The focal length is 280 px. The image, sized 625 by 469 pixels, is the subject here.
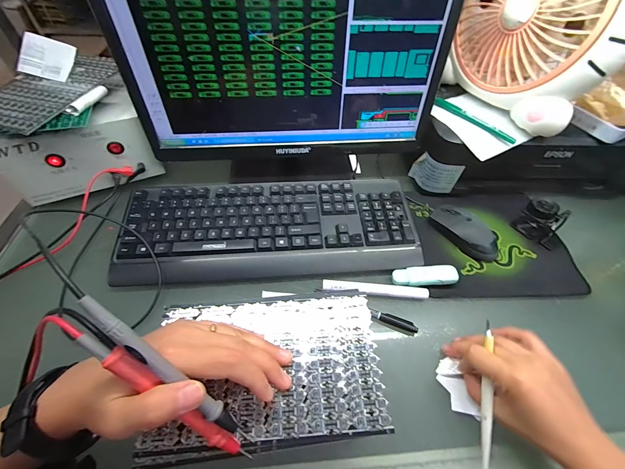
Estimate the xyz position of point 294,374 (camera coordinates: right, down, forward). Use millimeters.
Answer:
(-15, 119, 238)

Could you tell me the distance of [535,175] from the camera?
51.2 centimetres

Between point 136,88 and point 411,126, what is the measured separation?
409 millimetres

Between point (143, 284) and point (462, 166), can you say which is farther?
point (462, 166)

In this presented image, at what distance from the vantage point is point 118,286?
375mm

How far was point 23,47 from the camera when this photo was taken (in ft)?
1.393

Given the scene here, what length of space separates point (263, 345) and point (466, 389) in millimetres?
244

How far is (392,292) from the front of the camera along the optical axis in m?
0.386

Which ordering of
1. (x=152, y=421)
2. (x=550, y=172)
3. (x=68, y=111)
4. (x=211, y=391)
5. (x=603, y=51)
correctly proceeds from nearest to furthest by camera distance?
(x=152, y=421), (x=211, y=391), (x=603, y=51), (x=68, y=111), (x=550, y=172)

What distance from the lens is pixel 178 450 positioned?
8.16 inches

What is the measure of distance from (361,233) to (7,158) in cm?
51.3

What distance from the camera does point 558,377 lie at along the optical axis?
26.4 cm

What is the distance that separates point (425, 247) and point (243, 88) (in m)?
0.354

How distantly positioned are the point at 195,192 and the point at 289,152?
0.163 metres

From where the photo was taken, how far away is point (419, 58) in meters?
0.391

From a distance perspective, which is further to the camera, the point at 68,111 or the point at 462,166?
the point at 462,166

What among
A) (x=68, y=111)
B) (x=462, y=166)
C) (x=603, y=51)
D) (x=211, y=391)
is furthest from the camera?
(x=462, y=166)

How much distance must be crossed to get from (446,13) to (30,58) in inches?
23.88

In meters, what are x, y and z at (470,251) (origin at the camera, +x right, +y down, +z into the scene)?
(0.245, 0.027, 0.437)

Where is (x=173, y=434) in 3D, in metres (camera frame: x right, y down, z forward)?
(-0.106, 0.153, 0.215)

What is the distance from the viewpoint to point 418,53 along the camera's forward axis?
0.386 meters

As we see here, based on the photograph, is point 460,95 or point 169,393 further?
point 460,95

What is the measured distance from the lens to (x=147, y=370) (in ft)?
0.561
